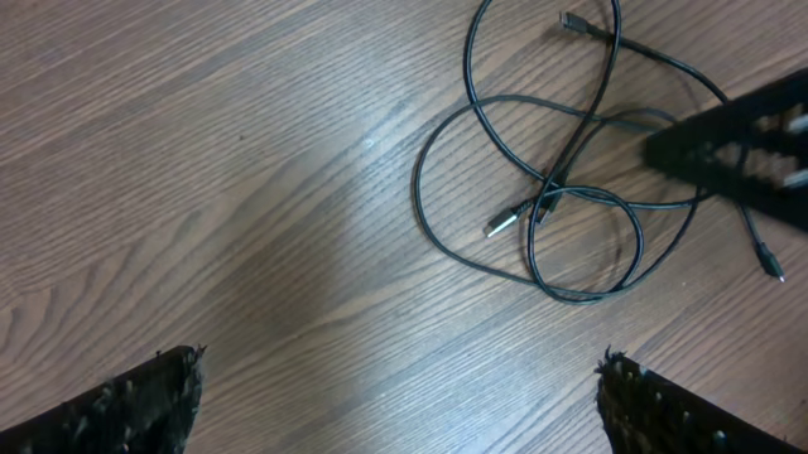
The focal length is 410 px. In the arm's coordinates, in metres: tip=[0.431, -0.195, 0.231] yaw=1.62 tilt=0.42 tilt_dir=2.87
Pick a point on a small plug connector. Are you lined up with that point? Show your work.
Small plug connector: pixel (770, 264)
Spot straight below the gripper: (362, 253)
Gap right in the image ~ 0.368 m
Gap up in the image ~ -0.012 m
Image right, in the arm's axes = (cos(yaw), sin(yaw)) = (cos(1.62), sin(1.62)) = (-0.049, 0.999)
Image up, in the arm's axes = (-sin(yaw), cos(yaw)) = (-0.999, -0.049)
Move = gap right * image right + gap up * image up = 0.368 * (-0.049, 0.999) + (-0.012) * (-0.999, -0.049) = (-0.006, 0.368) m
New position = tip + move = (0.431, -0.195) + (-0.006, 0.368) = (0.425, 0.173) m
Distance to move = sqrt((-0.006)**2 + 0.368**2) = 0.368 m
Lined up (within 0.02 m)? 0.368 >= 0.02, so no
